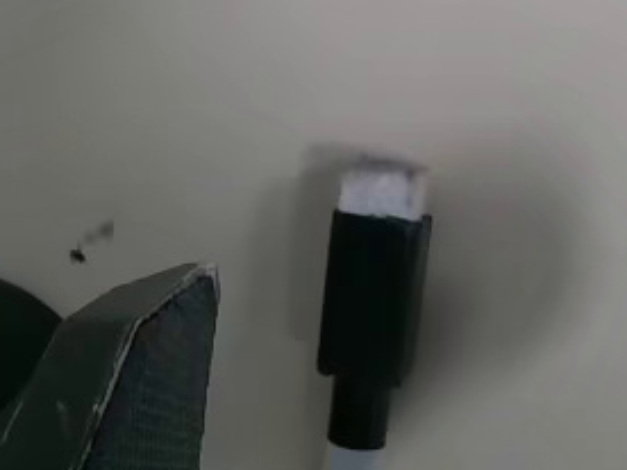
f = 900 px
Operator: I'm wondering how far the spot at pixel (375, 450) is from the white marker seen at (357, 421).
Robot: 0.7 centimeters
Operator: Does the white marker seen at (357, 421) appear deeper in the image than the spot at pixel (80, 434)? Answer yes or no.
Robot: Yes
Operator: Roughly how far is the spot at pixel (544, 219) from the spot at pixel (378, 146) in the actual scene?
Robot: 2.6 centimeters
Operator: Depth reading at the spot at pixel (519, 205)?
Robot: 12.4 centimeters
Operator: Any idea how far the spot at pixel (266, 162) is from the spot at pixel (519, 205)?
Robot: 3.7 centimeters
